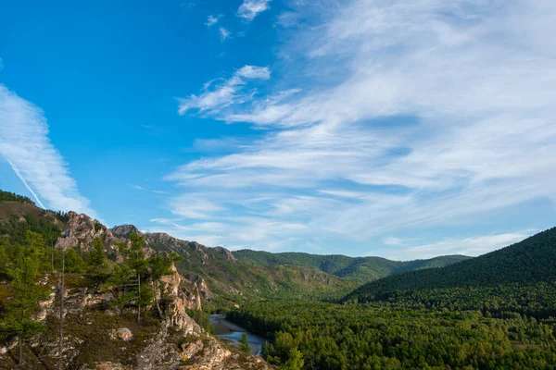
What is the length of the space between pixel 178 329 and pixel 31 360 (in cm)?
2834

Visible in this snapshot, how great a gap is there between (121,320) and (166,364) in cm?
1558

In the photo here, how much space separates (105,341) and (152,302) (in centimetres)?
1635

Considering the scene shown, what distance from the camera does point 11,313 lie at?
182 ft

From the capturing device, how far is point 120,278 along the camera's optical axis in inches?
3029

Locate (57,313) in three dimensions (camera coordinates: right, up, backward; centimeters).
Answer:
(-4521, -2636, -6844)

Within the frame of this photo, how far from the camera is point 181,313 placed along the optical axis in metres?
79.8

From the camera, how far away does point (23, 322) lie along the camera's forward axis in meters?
53.9

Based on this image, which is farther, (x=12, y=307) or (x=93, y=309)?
(x=93, y=309)

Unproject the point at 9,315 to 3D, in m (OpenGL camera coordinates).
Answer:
(-43.53, -21.28, -54.06)

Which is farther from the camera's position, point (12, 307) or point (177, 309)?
point (177, 309)

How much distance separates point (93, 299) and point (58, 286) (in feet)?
28.8

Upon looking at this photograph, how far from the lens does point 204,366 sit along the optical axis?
68.1m

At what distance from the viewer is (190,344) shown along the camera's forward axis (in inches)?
2817

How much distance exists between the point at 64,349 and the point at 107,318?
1249 cm

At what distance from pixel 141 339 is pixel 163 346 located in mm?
4749

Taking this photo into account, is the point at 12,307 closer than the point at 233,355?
Yes

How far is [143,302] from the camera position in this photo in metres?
75.7

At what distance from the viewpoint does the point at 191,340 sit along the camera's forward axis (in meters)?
72.9

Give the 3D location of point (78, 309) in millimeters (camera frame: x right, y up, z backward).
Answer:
(-42856, -26748, -71500)

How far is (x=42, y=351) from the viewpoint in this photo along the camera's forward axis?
189 ft
